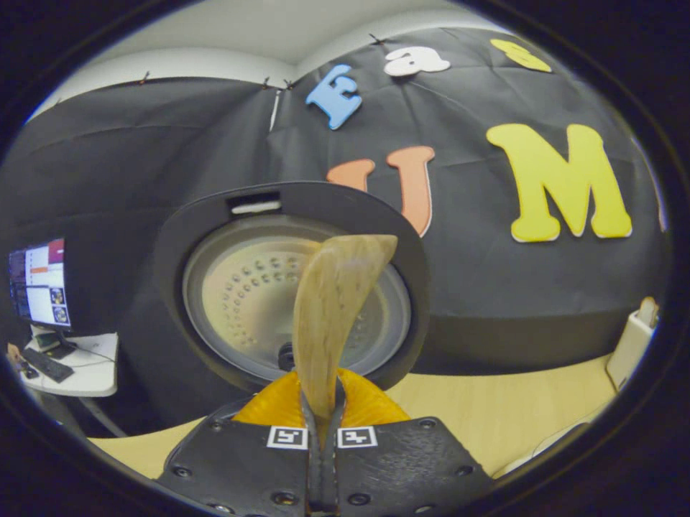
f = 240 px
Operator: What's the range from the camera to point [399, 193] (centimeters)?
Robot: 48.2 cm
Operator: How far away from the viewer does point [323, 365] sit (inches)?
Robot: 3.2 in
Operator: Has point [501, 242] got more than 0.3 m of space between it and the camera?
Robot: yep
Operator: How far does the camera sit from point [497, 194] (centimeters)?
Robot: 42.4 cm
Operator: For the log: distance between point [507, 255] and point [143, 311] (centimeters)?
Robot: 103.1 cm
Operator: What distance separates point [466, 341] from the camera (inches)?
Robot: 17.9 in
